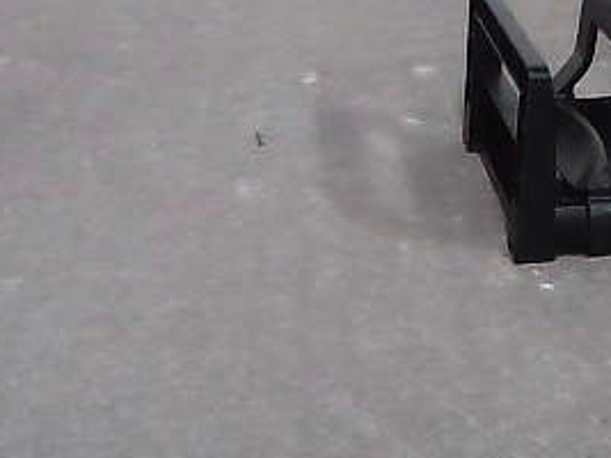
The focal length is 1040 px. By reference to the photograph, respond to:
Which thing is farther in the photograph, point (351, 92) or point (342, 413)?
point (351, 92)

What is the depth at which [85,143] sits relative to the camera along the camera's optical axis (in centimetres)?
52.5

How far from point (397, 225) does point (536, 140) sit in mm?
77

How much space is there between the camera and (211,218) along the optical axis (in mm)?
449

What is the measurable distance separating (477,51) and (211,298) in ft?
0.593

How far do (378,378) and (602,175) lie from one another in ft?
0.482

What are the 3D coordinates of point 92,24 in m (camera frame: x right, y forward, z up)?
(-0.137, 0.692, 0.131)

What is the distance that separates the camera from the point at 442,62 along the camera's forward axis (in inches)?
23.86

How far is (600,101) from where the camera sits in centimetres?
48.3

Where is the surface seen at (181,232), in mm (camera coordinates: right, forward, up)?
(-52, 440, -2)

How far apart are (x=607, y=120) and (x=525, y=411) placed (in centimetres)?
19.8

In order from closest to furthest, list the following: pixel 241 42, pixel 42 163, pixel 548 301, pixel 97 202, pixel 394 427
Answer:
1. pixel 394 427
2. pixel 548 301
3. pixel 97 202
4. pixel 42 163
5. pixel 241 42

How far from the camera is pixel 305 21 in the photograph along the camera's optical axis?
0.679 metres

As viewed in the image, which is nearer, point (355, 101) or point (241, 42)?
point (355, 101)

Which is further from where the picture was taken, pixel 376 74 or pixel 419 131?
pixel 376 74

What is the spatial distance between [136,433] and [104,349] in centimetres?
5.0

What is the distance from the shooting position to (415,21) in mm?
670

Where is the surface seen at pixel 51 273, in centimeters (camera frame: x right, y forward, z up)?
(-10.0, 41.4, -1.8)

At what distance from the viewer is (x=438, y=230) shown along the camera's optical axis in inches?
17.05

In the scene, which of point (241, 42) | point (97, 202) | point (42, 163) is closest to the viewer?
point (97, 202)

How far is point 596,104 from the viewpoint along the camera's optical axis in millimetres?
483

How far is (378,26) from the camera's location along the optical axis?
0.664m

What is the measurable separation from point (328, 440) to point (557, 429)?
7.1 centimetres
